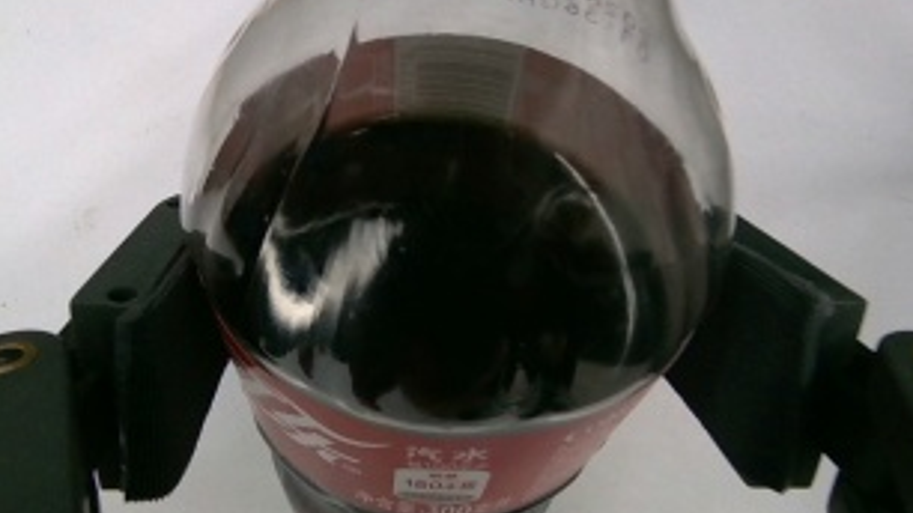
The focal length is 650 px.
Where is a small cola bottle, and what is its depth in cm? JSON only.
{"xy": [460, 219], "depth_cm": 6.6}
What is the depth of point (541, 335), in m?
0.069
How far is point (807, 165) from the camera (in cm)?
26.1
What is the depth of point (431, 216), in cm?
6.6
